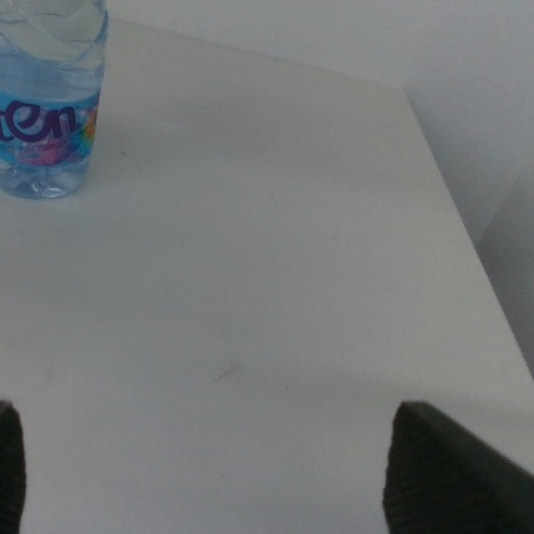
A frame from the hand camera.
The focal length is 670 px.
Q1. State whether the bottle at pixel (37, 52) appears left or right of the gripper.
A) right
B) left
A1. B)

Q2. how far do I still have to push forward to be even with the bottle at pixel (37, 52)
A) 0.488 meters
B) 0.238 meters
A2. B)

